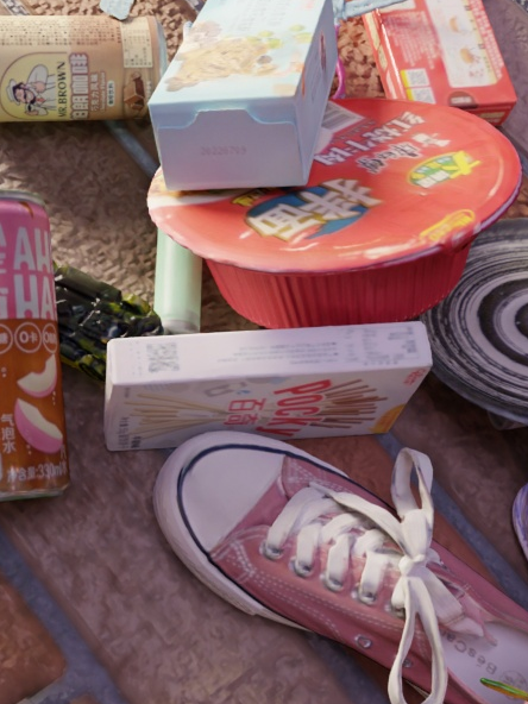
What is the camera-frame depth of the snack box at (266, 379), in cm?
55.2
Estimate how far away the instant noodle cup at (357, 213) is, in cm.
58.1
